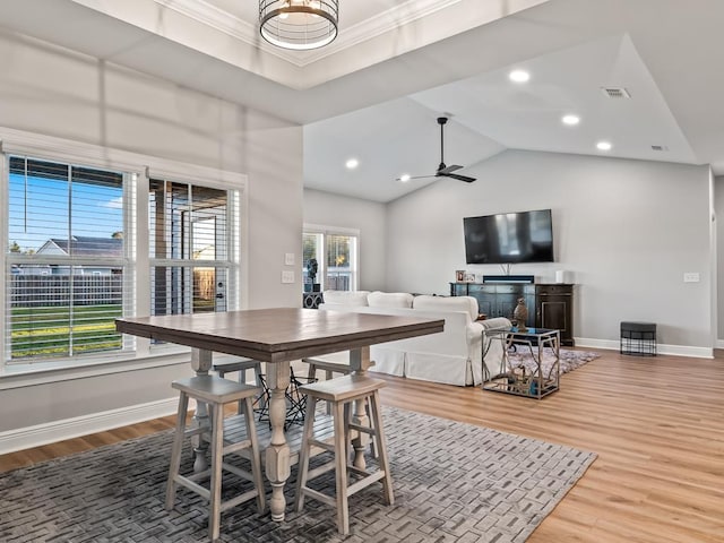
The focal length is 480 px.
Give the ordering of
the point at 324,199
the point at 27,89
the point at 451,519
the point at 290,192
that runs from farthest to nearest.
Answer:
the point at 324,199 → the point at 290,192 → the point at 27,89 → the point at 451,519

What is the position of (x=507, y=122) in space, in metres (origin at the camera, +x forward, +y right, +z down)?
(6.60, 2.01, -2.06)

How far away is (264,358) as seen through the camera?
1.77 meters

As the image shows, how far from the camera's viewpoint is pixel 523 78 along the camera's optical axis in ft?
15.4

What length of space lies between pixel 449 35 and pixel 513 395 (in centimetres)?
320

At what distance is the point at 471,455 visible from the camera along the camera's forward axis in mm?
3035

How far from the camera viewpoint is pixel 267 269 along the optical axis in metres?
4.62

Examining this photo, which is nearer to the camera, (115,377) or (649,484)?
(649,484)

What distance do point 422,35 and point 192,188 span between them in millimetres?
2219

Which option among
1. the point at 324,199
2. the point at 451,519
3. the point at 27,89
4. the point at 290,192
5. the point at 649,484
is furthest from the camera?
the point at 324,199

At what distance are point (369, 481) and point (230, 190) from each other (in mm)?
2975

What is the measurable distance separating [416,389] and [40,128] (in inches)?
150

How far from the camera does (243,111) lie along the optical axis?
4.39 meters

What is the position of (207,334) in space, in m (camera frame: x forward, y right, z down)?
(2.04, -0.66, 0.27)

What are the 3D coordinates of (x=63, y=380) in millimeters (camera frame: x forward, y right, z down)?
(3311, -2073, 759)

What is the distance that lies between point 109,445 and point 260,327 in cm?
174

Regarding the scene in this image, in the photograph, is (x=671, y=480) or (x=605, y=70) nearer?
(x=671, y=480)

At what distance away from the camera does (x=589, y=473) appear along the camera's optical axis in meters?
2.78

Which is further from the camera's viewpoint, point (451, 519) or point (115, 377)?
point (115, 377)

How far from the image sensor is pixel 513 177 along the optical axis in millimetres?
8602

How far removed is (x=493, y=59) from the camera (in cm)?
344

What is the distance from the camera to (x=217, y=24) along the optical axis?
11.1ft

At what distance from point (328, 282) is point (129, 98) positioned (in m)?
5.92
